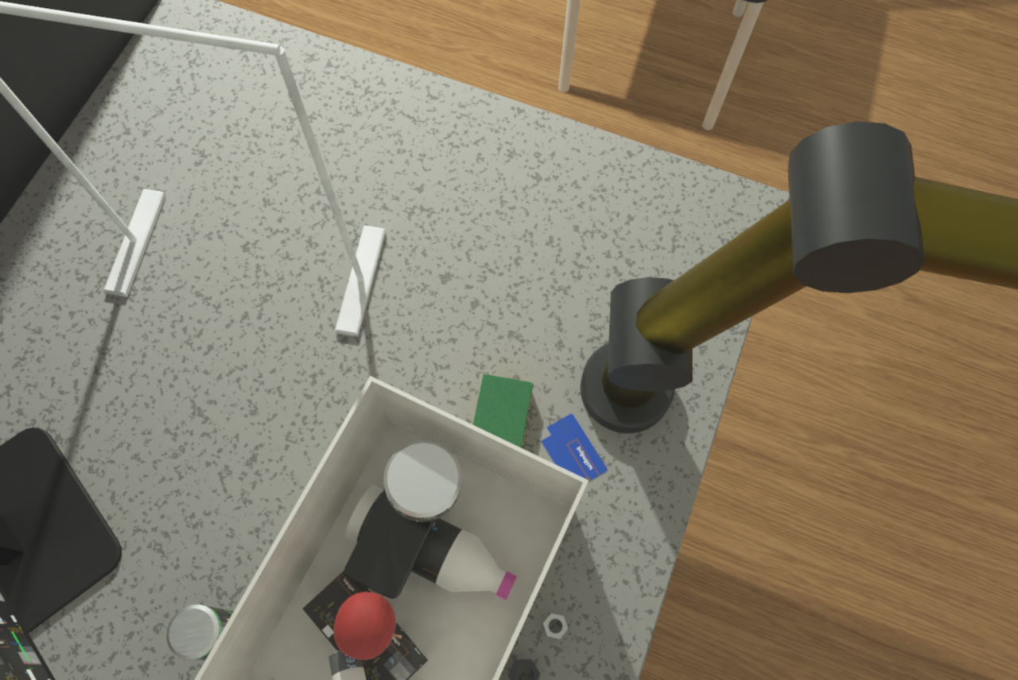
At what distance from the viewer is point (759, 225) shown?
68.8 cm

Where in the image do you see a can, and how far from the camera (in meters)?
[196,631], 0.836 meters

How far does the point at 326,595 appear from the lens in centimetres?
90.8

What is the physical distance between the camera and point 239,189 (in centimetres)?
117.6

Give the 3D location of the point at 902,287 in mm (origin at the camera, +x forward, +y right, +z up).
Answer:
(1937, 923, 124)

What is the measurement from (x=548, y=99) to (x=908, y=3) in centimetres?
103.9

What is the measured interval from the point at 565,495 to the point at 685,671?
869mm

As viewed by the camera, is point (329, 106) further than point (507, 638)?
Yes

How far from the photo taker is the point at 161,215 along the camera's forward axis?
3.803 ft

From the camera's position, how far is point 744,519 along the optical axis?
1737 mm

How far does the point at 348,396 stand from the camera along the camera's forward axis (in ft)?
3.499

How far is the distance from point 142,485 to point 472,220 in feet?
1.800

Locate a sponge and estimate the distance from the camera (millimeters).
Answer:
[503,408], 1029 millimeters

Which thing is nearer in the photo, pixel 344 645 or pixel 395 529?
pixel 344 645

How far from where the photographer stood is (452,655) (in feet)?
3.125

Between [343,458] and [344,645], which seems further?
[343,458]

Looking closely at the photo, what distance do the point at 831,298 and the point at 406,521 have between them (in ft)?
4.452

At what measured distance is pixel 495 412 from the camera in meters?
1.027

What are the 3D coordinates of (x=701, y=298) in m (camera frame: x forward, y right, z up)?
(0.756, 0.176, 0.038)
